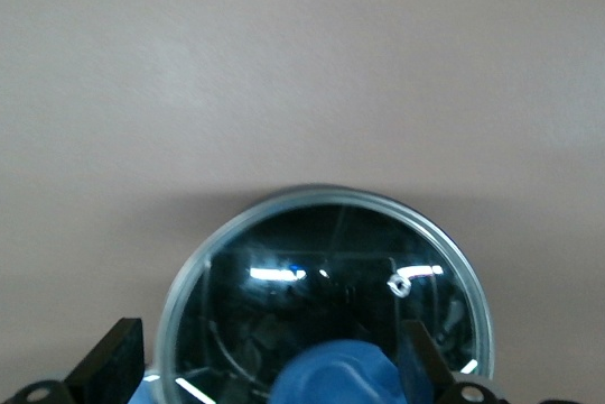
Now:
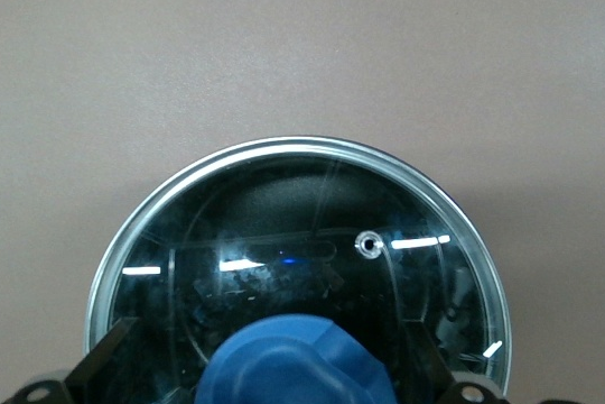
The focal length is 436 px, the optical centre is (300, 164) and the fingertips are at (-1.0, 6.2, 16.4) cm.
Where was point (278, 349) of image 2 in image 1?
[331, 364]
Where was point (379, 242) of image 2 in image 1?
[406, 284]
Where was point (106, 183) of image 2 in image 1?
[157, 190]
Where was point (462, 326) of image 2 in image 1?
[447, 348]
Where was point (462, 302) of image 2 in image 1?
[452, 329]
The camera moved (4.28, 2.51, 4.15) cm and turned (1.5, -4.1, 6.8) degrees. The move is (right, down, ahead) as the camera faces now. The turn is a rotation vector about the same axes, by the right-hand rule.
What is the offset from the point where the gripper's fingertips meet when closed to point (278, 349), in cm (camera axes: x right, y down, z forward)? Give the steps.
Match in image 1: (331, 364)
Lens distortion: small
Without the rotation = (331, 364) rotated by (-1.5, 4.1, -6.8) degrees = (388, 373)
Parallax in x = 388 - 278 = 110 px
Pixels from centre = 388 - 300 = 88 px
Depth = (focal length * move right - pixels from centre * move ahead) / parallax = (436 * 4.28 - 88 * 4.15) / 110 = (1866.08 - 365.2) / 110 = 1500.88 / 110 = 13.6 cm
Right of the camera = (x - centre x) * depth / focal length = (278 - 300) * 13.6 / 436 = -0.7 cm
Down from the camera = (y - centre y) * depth / focal length = (349 - 164) * 13.6 / 436 = 5.8 cm
Offset = (right, down, depth) - fingertips = (-0.7, 5.8, 13.6) - (-1.0, 6.2, 16.4) = (0.3, -0.4, -2.8) cm
Between the fingers? maybe
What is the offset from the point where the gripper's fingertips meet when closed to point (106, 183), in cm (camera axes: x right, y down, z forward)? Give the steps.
Match in image 1: (157, 190)
Lens distortion: small
Without the rotation = (157, 190) rotated by (-1.5, 4.1, -6.8) degrees = (195, 215)
Parallax in x = 195 - 106 = 89 px
Pixels from centre = 195 - 300 = -105 px
Depth = (focal length * move right - pixels from centre * move ahead) / parallax = (436 * 4.28 - (-105) * 4.15) / 89 = (1866.08 - (-435.75)) / 89 = 2301.83 / 89 = 25.9 cm
Right of the camera = (x - centre x) * depth / focal length = (106 - 300) * 25.9 / 436 = -11.5 cm
Down from the camera = (y - centre y) * depth / focal length = (183 - 164) * 25.9 / 436 = 1.1 cm
Offset = (right, down, depth) - fingertips = (-11.5, 1.1, 25.9) - (-1.0, 6.2, 16.4) = (-10.5, -5.1, 9.5) cm
Between the fingers? no
